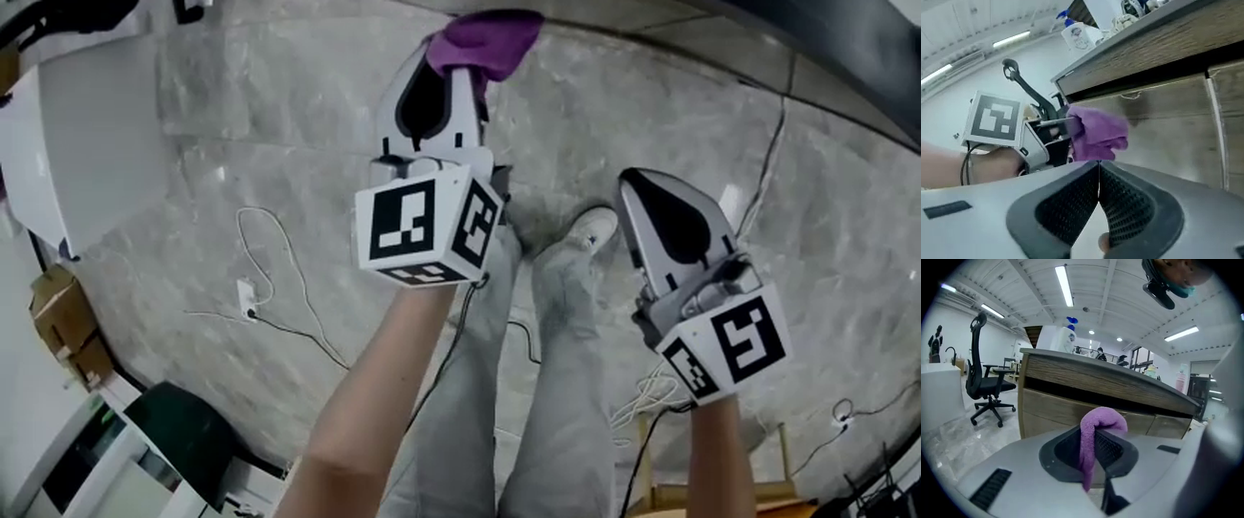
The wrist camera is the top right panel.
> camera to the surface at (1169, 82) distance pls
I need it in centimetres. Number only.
17.2
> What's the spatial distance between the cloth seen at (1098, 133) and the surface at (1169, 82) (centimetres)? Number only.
13.4
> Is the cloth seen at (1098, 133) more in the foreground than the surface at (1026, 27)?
Yes.
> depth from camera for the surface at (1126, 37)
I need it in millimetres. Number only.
163
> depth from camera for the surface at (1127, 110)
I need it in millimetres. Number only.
273
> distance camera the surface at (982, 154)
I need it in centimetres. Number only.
17.7
